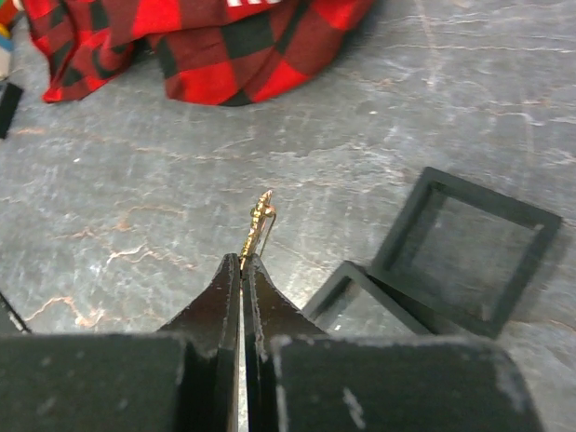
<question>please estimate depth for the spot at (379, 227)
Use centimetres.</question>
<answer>26</answer>
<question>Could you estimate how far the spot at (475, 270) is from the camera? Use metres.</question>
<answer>0.23</answer>
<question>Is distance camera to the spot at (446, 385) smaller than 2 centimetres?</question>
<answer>no</answer>
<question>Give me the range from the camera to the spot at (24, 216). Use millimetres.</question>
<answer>405</answer>
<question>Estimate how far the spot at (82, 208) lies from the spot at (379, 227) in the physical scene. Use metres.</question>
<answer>0.28</answer>
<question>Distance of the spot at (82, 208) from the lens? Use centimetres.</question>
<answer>37</answer>
